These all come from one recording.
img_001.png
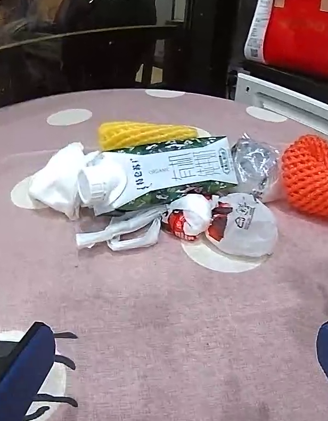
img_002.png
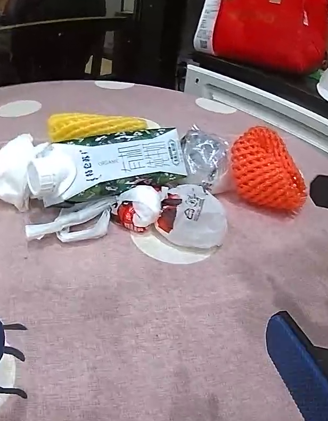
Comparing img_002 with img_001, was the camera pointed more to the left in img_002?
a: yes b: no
b
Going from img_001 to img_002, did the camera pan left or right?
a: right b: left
a
